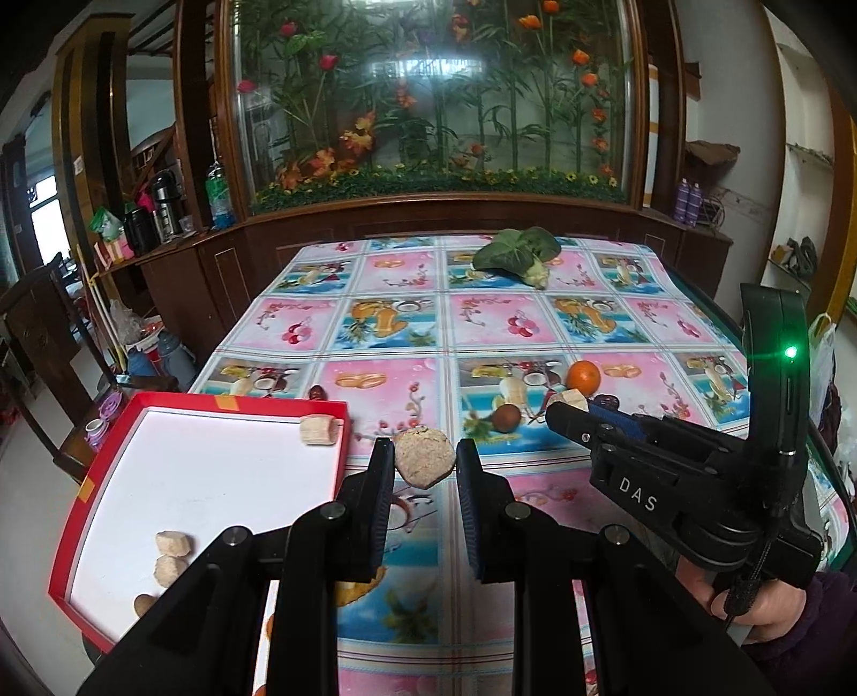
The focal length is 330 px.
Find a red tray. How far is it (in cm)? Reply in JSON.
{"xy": [196, 473], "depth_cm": 23.0}
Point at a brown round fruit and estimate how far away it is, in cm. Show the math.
Pixel: (506, 416)
Endpoints: (495, 431), (517, 406)
Size in the image = sqrt((517 - 495)**2 + (431 - 406)**2) = 33 px
Actual size ~ 2.8 cm
Depth = focal length * actual size / size in the image = 330 * 2.8 / 33 = 28.0 cm
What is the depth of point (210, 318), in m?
1.341
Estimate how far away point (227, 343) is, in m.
0.386
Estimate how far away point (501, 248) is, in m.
0.498
